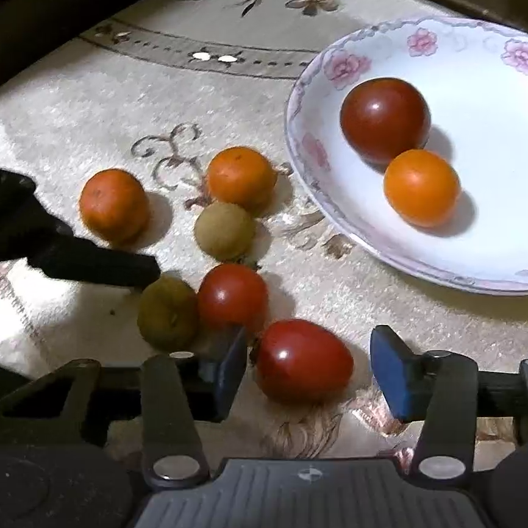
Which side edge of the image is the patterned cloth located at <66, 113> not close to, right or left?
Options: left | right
right

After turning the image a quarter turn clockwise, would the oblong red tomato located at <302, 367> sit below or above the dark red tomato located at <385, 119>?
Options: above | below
above

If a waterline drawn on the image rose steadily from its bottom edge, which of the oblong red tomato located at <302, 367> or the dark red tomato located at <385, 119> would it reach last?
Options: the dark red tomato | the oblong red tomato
the dark red tomato

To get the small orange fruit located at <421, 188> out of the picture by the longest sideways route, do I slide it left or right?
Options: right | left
left

